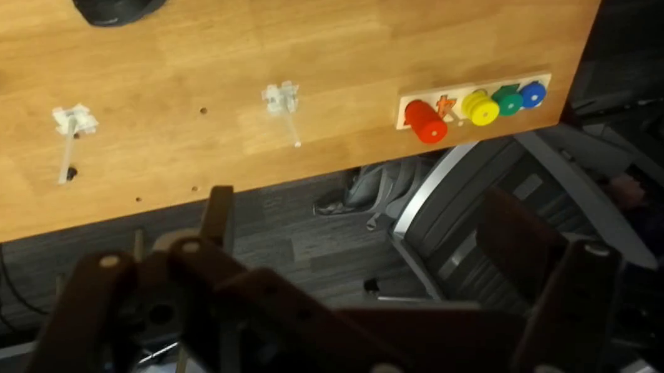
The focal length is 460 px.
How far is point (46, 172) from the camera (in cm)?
59.0
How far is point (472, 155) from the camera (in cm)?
107.3
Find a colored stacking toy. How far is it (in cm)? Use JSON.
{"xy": [430, 128], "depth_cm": 57.4}
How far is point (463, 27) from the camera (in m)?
0.563
